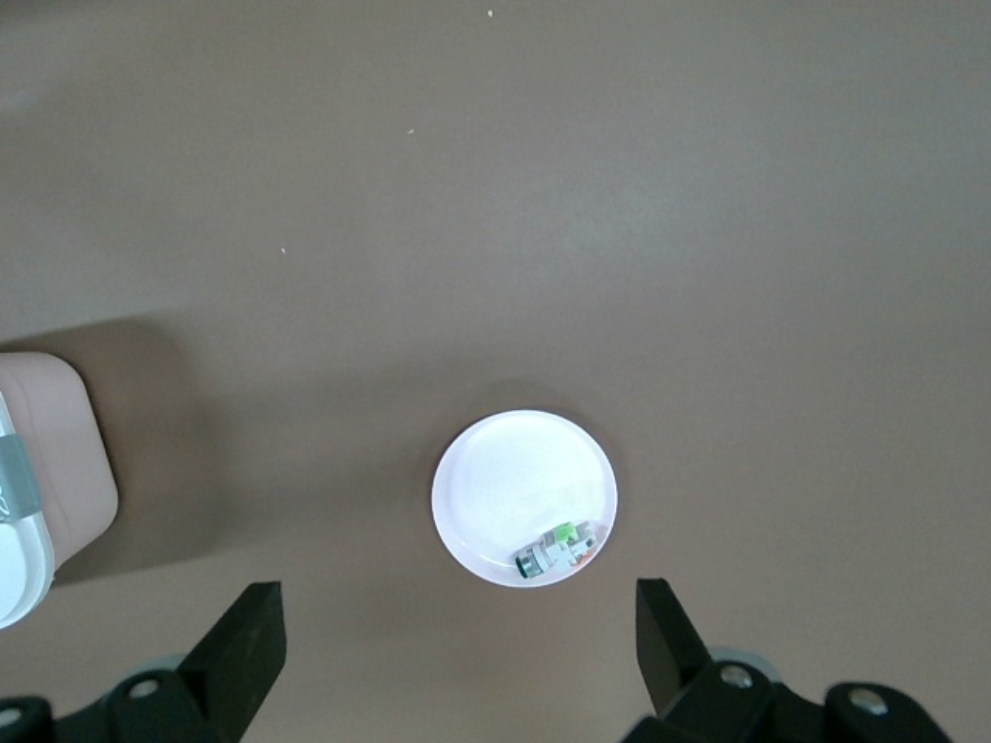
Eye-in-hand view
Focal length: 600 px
The plate at <524, 472> — depth? A rough figure will do.
~61 cm
Which way, and how far, should the hand shift sideways to be centered on the plate at <524, 472>? A rough figure will do.
right: 4 cm
